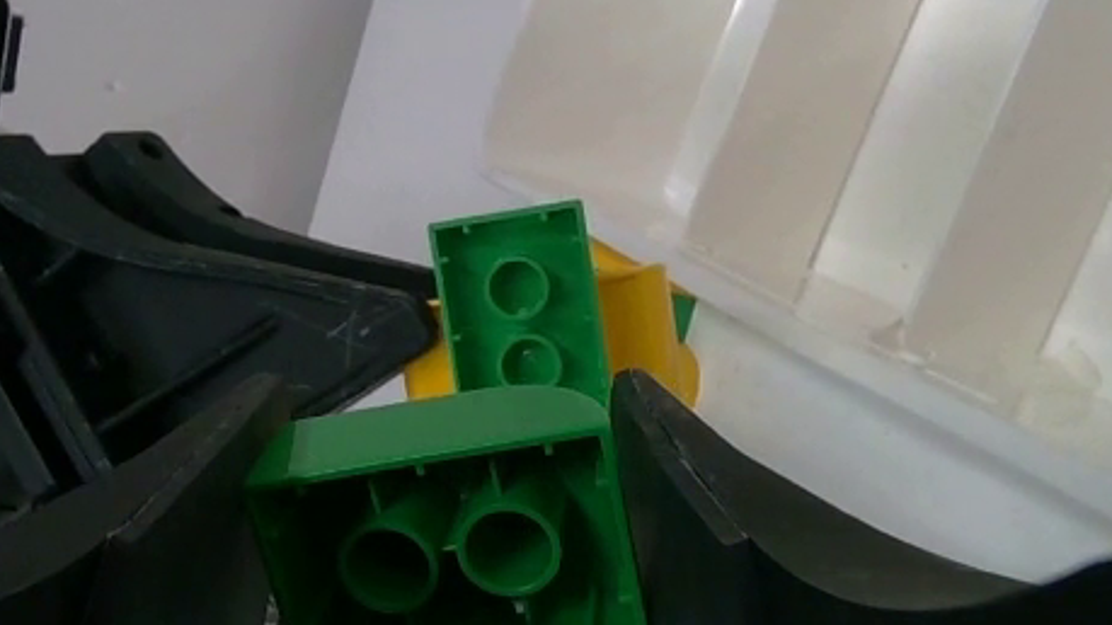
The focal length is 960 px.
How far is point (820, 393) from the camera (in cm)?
33.2
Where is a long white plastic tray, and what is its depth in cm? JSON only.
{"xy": [887, 44], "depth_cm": 31.9}
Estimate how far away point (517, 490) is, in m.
0.116
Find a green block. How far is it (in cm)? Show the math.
Pixel: (437, 534)
Endpoints: (268, 569), (624, 510)
Span in the image = √((624 - 268)² + (569 - 510)²) = 361 px
Actual span ≈ 4.5 cm
Depth = focal length × actual span / span in the image = 960 × 4.5 / 361 = 12.0 cm
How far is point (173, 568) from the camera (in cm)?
9.3
